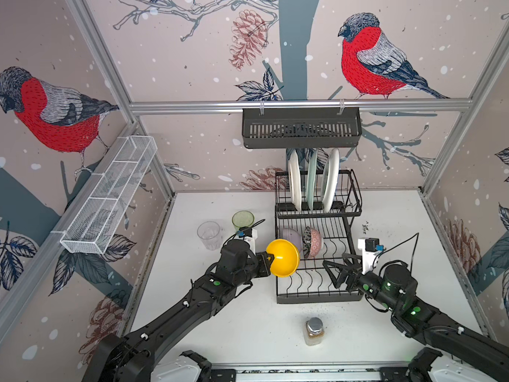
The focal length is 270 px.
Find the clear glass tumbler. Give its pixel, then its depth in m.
(209, 232), 1.049 m
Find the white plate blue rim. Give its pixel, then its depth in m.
(330, 183), 0.774 m
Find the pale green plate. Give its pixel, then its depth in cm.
(312, 172), 77.7 cm
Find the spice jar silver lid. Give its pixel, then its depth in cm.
(314, 333), 73.4 cm
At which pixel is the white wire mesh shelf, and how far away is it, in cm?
(122, 170), 86.9 cm
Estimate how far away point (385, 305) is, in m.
0.655
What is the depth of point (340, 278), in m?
0.682
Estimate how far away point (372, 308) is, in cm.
70.1
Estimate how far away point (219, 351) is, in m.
0.816
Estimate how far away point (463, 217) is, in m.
1.042
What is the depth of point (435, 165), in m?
1.163
